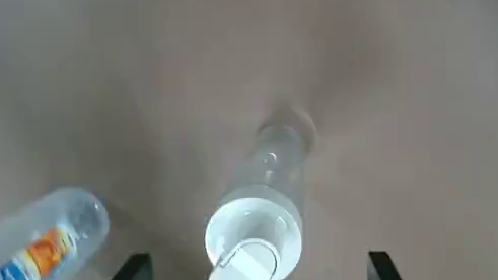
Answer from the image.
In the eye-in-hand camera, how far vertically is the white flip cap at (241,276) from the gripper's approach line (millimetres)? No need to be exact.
down: 36 mm

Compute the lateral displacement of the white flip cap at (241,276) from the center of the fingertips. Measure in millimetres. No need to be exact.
left: 15 mm

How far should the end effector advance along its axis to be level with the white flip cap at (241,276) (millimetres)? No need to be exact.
49 mm

